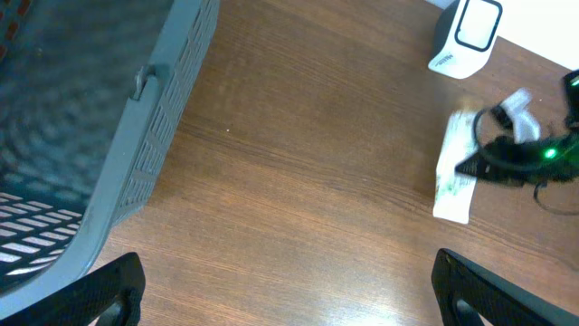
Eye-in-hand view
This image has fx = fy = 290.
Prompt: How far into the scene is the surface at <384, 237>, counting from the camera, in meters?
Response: 0.510

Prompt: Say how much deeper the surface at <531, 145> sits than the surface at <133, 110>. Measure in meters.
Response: 0.199

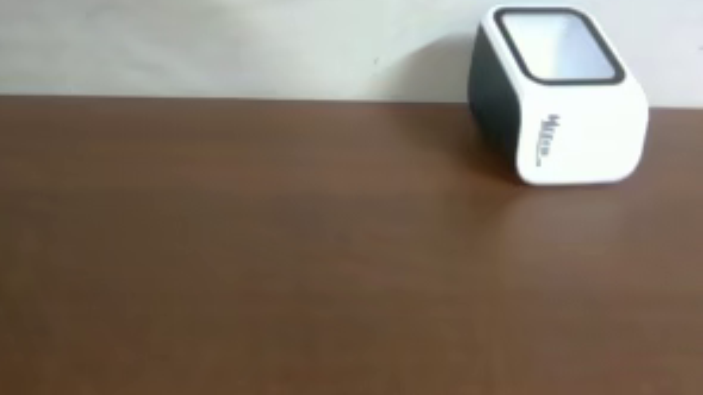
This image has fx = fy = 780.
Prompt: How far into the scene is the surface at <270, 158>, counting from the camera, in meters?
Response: 0.544

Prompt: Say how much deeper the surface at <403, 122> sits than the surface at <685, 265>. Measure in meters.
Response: 0.134

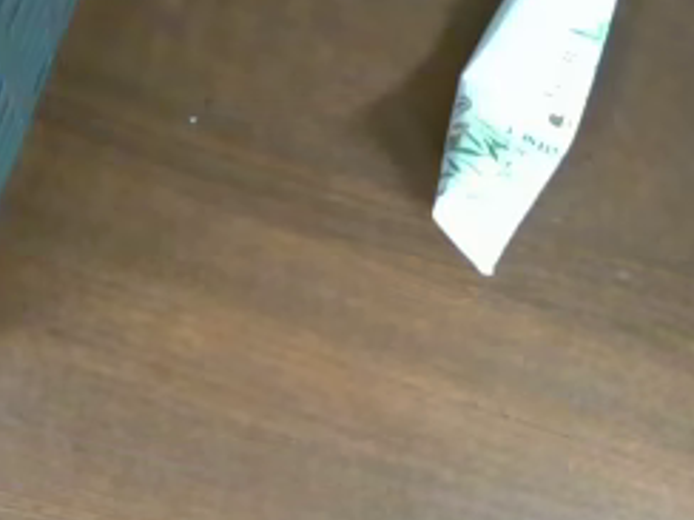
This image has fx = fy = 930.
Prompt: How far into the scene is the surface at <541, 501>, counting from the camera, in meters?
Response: 0.492

